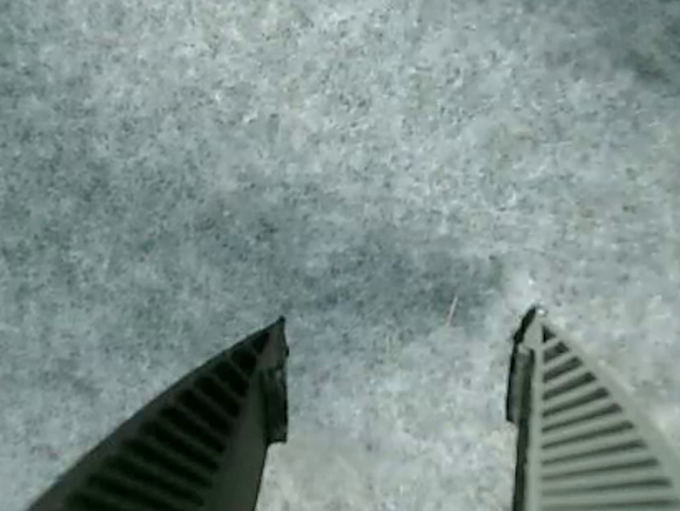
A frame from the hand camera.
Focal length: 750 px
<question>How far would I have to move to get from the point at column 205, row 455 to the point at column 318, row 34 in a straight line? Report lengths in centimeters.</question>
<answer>8.0 cm</answer>
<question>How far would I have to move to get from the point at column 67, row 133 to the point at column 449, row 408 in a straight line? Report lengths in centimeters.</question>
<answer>9.0 cm</answer>
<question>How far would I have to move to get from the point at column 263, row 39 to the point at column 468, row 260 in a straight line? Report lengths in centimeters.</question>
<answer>5.6 cm</answer>
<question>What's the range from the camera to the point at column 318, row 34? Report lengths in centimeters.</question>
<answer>13.8 cm</answer>
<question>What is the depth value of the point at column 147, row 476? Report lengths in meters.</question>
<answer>0.089 m</answer>
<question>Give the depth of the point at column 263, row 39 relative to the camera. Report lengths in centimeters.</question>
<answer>14.0 cm</answer>
